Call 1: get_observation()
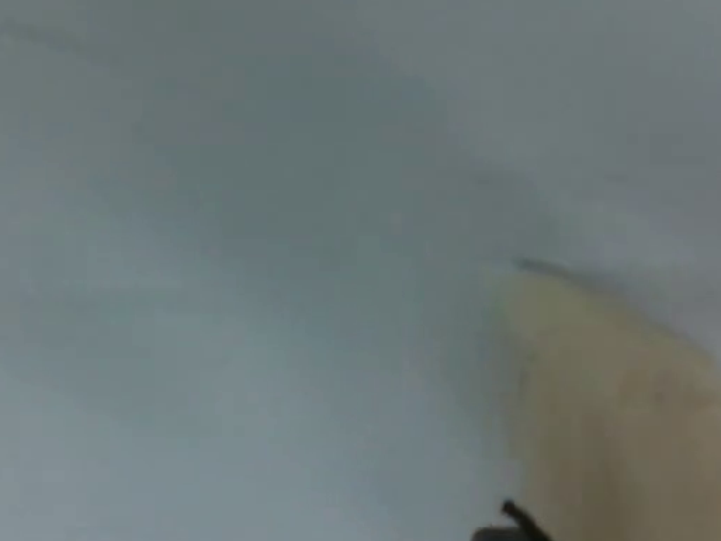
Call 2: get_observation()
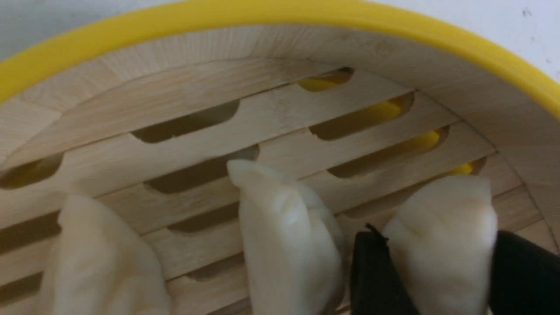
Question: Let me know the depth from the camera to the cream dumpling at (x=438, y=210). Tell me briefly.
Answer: That's 10.8 cm.

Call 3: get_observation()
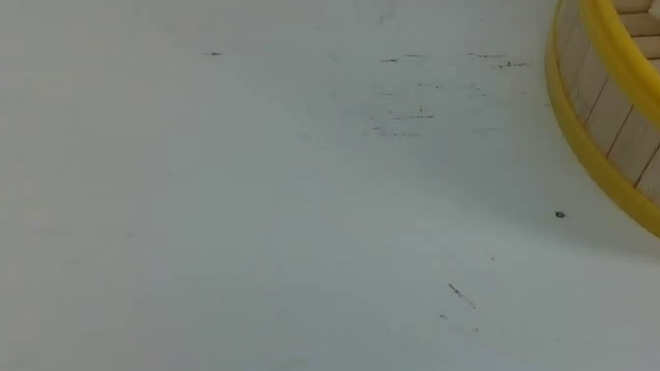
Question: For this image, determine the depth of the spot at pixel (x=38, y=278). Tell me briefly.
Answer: 34.4 cm from the camera.

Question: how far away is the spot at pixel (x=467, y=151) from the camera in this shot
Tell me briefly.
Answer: Maybe 39.5 cm.

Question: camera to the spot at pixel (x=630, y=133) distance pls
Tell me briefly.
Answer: 36.3 cm, roughly.

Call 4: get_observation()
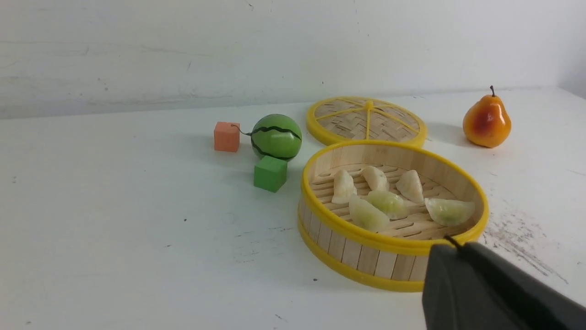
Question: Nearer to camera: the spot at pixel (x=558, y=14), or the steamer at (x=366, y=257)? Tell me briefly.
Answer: The steamer at (x=366, y=257) is closest.

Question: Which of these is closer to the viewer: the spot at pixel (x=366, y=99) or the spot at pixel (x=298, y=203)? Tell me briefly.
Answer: the spot at pixel (x=298, y=203)

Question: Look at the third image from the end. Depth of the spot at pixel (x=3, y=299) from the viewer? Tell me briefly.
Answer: Maybe 10.3 cm.

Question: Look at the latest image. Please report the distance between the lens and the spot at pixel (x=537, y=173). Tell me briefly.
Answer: Depth: 70.8 cm.

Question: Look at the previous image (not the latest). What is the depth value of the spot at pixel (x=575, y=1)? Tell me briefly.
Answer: Around 39.3 cm.

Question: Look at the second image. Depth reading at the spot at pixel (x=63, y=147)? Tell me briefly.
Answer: It's about 10.4 cm away.

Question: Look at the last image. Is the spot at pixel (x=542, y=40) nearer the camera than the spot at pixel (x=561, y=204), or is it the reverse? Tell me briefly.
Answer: The nearer one is the spot at pixel (x=561, y=204).

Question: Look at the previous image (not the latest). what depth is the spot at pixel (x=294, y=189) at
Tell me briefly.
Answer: 37.6 cm or so.

